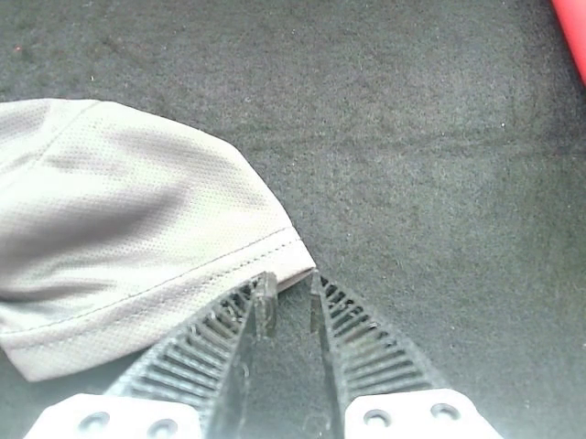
Between the spot at pixel column 67, row 37 and the spot at pixel column 521, row 132, the one that lies farther from the camera is the spot at pixel column 67, row 37.
Of the two, the spot at pixel column 153, row 257 and the spot at pixel column 495, row 40, the one nearest the camera is the spot at pixel column 153, row 257.
The distance of the spot at pixel column 525, row 240 from the spot at pixel column 341, row 419 is about 11 centimeters.
